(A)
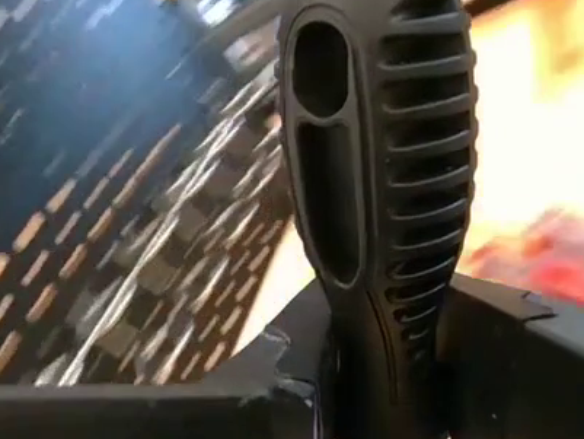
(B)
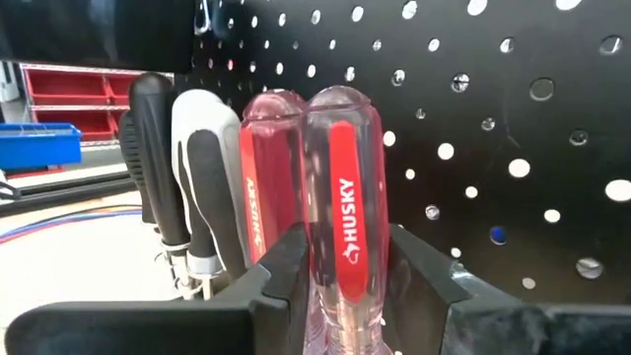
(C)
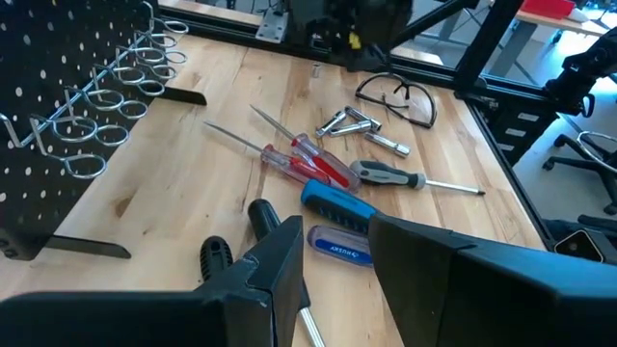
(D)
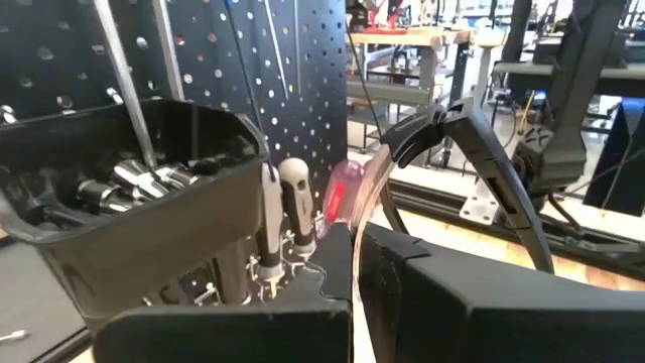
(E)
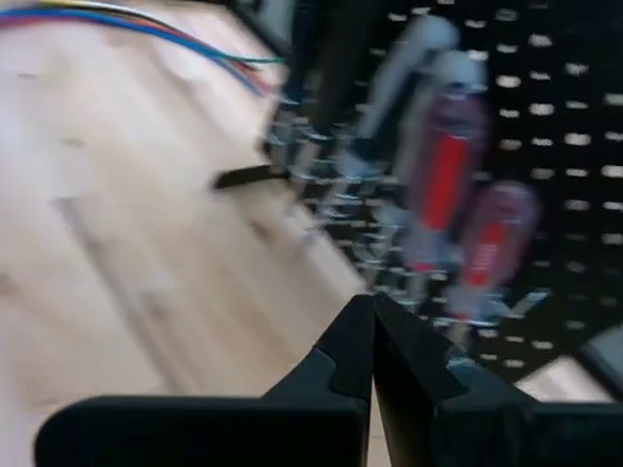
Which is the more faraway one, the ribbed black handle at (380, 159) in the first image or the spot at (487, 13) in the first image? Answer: The spot at (487, 13) in the first image
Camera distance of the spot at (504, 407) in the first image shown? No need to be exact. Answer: 61 mm
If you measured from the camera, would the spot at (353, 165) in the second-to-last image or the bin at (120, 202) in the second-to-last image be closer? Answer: The bin at (120, 202) in the second-to-last image
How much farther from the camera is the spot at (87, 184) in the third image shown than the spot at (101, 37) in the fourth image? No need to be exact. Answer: 114 mm
